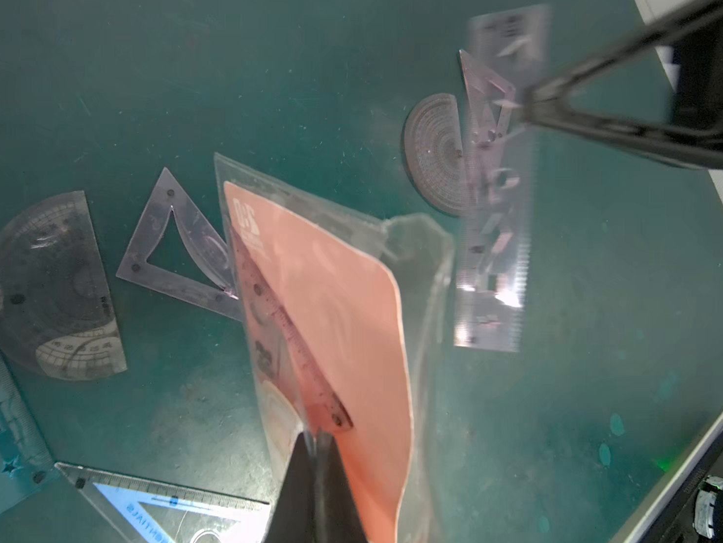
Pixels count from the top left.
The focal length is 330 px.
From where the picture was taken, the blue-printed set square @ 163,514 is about 166mm away.
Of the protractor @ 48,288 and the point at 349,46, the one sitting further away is the point at 349,46.
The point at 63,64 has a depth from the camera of 168mm.
